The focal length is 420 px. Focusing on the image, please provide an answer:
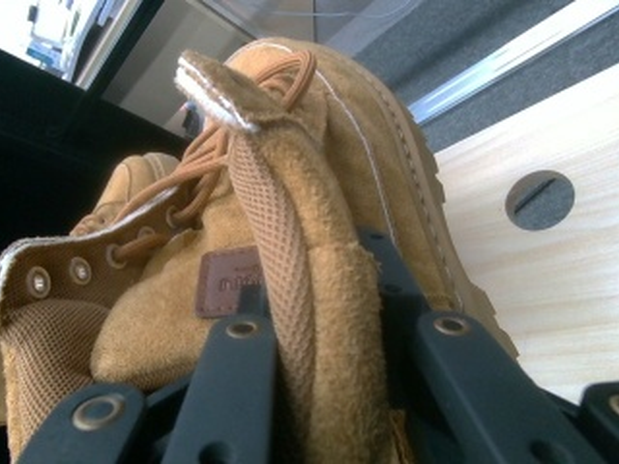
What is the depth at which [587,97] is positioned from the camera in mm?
335

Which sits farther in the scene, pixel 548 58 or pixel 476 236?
pixel 548 58

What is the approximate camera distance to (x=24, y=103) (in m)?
1.177

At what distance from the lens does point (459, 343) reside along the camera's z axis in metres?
0.070

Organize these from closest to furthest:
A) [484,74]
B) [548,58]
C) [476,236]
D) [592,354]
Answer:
[592,354] < [476,236] < [548,58] < [484,74]

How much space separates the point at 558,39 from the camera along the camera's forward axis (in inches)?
41.10

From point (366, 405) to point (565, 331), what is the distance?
11.39 inches

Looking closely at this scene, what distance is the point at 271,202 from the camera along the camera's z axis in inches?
3.11

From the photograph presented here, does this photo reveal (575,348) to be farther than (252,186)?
Yes

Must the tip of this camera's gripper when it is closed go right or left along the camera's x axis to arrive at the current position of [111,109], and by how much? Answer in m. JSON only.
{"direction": "left", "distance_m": 0.633}

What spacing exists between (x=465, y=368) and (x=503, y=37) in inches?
51.82

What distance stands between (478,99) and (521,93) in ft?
0.370

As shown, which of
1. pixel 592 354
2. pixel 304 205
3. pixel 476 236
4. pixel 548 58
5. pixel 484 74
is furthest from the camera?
pixel 484 74

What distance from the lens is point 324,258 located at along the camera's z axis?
0.246 feet

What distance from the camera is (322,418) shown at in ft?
0.215

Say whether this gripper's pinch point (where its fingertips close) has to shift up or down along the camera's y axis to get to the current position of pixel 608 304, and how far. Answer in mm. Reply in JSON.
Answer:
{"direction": "down", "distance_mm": 41}

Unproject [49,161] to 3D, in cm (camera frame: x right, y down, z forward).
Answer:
(-79.7, -21.7, 124.0)

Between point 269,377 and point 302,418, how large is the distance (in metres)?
0.010

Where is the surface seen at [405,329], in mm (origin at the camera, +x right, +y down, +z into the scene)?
(17, 18, 78)

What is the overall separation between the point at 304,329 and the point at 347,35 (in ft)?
5.903

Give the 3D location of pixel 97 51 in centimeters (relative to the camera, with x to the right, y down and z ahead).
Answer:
(-83.5, -71.4, 160.5)

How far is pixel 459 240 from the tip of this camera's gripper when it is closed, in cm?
29.6

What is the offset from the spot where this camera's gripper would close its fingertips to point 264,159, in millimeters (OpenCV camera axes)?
(-11, -20, -32)

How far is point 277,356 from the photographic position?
6.9 cm

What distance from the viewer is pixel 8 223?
1191 mm

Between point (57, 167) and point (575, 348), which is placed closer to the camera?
point (575, 348)

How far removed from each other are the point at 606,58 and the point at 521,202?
0.841 meters
